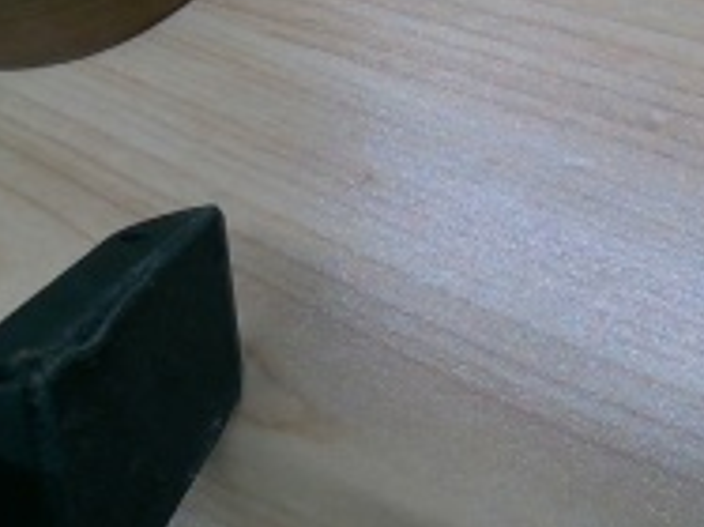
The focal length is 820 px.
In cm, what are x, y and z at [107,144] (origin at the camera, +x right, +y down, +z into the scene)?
(-3.4, -1.7, 12.3)

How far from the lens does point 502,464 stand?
0.312 ft

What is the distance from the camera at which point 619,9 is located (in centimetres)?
11.9

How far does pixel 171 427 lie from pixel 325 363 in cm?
2.9

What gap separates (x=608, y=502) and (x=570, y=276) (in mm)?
28

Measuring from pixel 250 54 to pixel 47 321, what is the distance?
0.067 meters

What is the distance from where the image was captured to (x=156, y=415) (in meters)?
0.076

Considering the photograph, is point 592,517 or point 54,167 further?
point 54,167

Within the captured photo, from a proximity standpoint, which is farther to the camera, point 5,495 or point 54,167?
point 54,167

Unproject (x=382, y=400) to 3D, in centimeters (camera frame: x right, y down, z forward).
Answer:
(0.4, 1.7, 10.1)

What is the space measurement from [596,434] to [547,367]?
0.39 inches

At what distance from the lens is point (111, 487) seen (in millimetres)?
69

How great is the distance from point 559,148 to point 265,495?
0.191 ft

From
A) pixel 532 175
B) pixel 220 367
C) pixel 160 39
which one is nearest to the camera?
pixel 220 367

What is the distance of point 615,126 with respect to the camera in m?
0.111

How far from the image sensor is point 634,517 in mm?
90

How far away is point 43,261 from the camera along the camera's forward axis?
0.384 ft

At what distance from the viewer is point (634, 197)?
10.6 centimetres

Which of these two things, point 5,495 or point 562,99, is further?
point 562,99

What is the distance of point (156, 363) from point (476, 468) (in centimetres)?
4.0

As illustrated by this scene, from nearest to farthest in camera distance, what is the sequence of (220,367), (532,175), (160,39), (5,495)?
(5,495), (220,367), (532,175), (160,39)

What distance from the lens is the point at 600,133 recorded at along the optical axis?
110mm

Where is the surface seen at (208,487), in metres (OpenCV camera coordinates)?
(-0.016, 0.026, 0.100)
